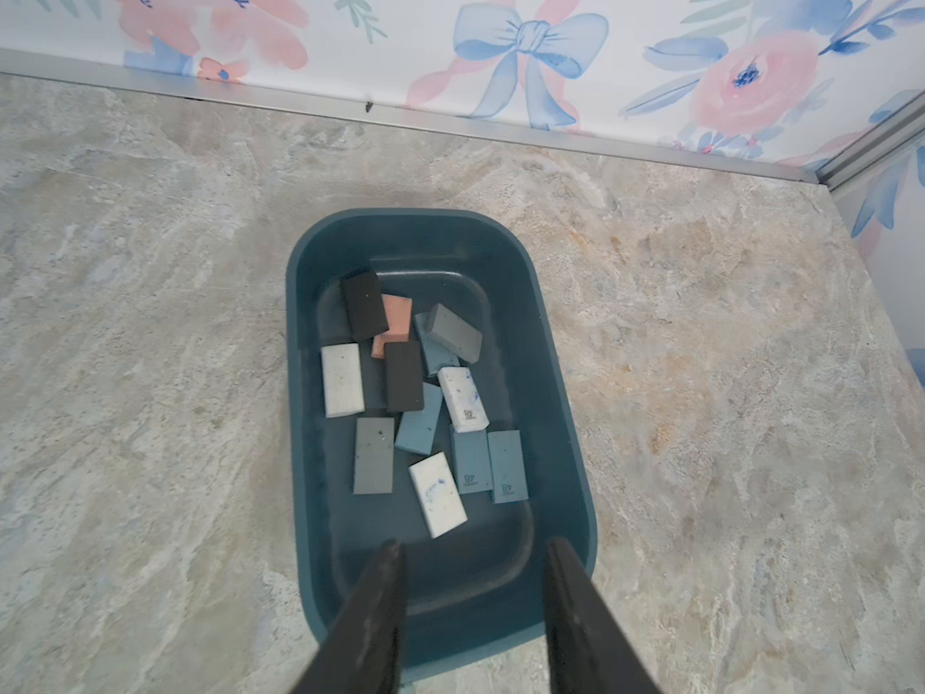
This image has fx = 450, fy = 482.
which way do i move the gripper sideways to line up with the dark teal-blue plastic storage box at [303, 339]?

Left.

which way do i move the gripper sideways to get away from the dozen erasers at [436, 494]?

Right.

If the dozen erasers at [436, 494] were slid to the dark teal-blue plastic storage box at [303, 339], which way would it move in the image, down or up?

Up.

